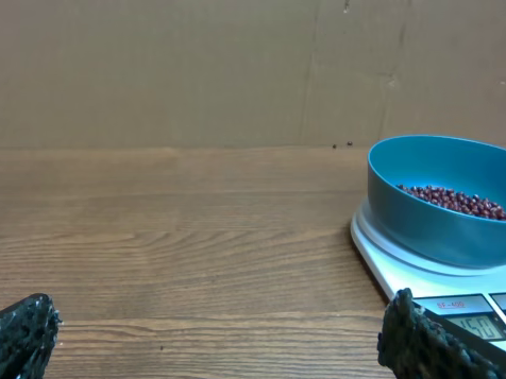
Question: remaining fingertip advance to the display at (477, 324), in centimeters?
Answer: 12.4

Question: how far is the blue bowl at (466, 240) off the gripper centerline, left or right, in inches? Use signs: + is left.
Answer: -7.6

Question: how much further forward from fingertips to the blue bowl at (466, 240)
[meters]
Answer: 0.158

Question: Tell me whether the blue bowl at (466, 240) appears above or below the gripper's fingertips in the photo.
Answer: above

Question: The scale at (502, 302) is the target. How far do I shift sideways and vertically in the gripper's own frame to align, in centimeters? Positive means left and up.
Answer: (-23.0, -13.4)

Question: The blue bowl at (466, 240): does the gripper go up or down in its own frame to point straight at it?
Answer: down

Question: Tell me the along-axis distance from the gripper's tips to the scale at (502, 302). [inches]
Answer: 5.7

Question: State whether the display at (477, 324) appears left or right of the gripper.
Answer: right

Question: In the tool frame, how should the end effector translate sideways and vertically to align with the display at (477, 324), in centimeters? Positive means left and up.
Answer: (-19.8, -13.8)

